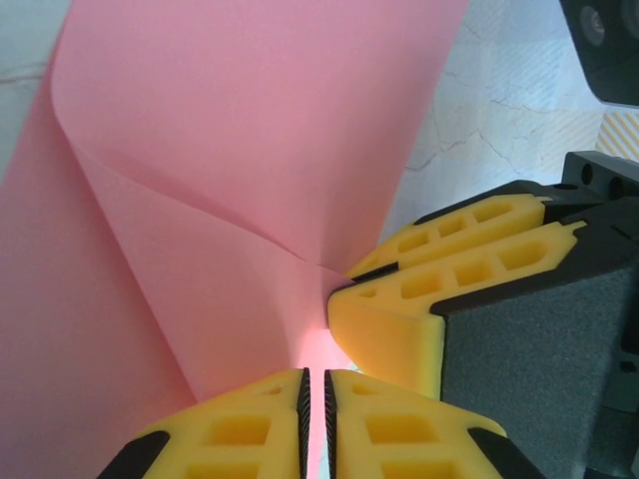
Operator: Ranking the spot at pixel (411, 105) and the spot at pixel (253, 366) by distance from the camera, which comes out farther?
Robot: spot at pixel (411, 105)
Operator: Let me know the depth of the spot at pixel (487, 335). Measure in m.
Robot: 0.078
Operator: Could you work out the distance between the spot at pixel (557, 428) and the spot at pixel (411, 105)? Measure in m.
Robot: 0.095
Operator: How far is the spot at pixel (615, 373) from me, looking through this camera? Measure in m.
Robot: 0.083
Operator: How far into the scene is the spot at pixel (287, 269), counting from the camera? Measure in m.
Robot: 0.099
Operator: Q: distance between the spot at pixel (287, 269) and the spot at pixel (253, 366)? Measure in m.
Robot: 0.026
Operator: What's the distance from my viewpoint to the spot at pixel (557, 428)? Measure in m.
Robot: 0.083
